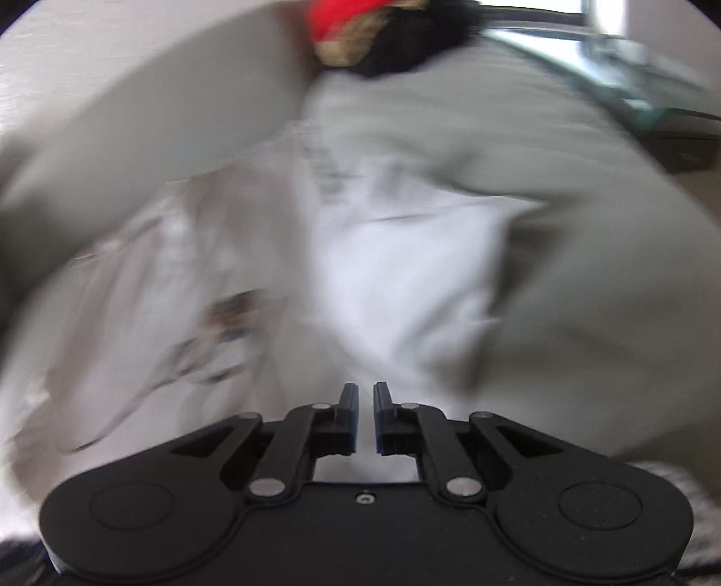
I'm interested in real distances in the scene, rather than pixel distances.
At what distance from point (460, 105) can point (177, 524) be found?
30.3 cm

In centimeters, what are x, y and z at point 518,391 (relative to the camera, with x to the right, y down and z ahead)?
(6.6, 3.4, 13.5)

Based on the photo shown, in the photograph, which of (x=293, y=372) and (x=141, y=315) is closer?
(x=293, y=372)

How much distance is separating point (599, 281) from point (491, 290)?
55 mm

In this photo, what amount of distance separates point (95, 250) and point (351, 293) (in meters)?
0.497

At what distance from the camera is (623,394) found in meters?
0.107

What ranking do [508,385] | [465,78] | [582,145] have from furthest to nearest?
[465,78]
[582,145]
[508,385]

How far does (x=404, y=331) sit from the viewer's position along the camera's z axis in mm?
186

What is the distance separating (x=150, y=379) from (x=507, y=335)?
25.8 cm

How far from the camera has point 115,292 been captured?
325 millimetres

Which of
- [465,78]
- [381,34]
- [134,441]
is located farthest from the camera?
[381,34]

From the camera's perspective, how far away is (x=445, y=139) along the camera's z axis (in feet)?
0.730

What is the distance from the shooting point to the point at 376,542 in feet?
0.147

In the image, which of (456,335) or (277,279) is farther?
(277,279)

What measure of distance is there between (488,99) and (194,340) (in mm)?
308

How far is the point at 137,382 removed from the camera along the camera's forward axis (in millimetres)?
230

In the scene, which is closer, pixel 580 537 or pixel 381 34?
pixel 580 537

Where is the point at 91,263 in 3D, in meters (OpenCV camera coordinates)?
(-0.448, -0.080, 0.398)

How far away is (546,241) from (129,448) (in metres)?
0.304

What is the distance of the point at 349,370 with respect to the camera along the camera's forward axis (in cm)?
20.4

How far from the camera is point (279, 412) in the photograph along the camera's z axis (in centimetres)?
18.7

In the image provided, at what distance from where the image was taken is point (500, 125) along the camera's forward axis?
0.203 m

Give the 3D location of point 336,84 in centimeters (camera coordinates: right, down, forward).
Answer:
(-4.6, -31.2, 38.0)
